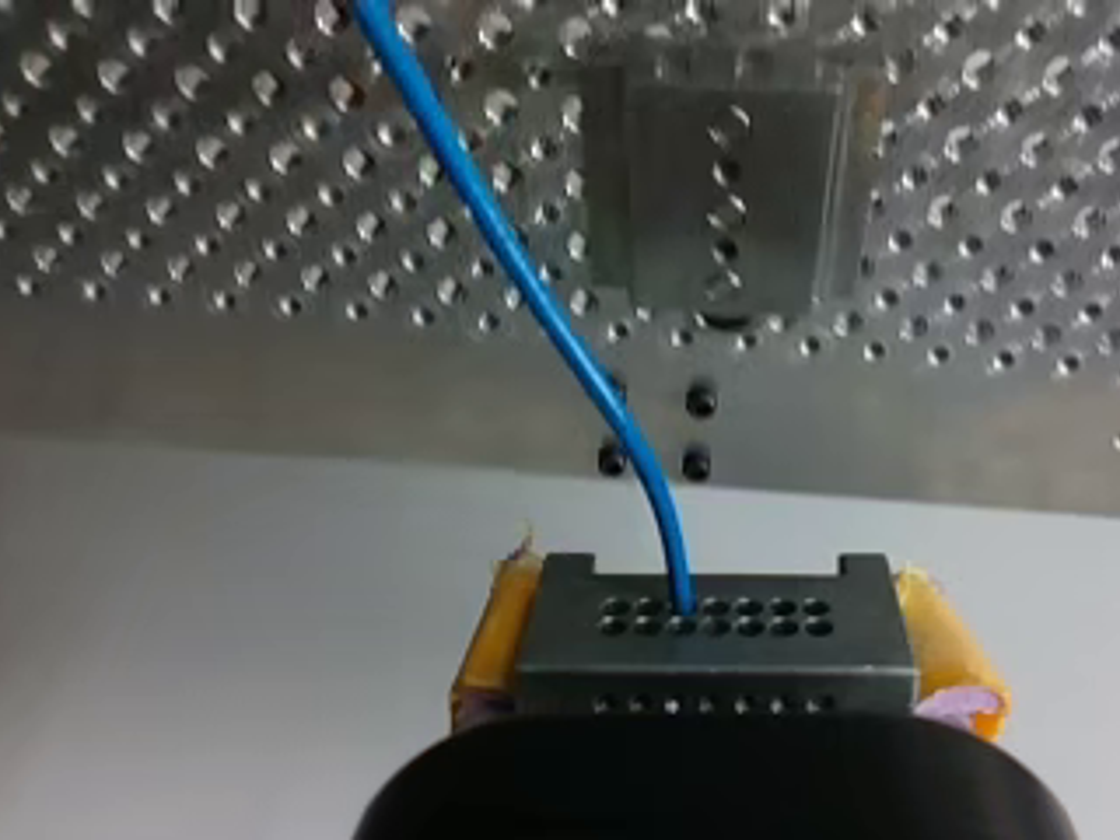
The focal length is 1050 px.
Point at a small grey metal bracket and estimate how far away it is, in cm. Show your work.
Position in the image: (729, 134)
Endpoints: (589, 183), (869, 183)
Apparent span = 869 − 589 = 280 px
True span ≈ 4.3 cm
Distance from the camera = focal length × true span ÷ apparent span = 1050 × 4.3 ÷ 280 = 16.1 cm
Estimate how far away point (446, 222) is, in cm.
30.2
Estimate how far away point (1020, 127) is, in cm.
27.2
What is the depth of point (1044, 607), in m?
0.410
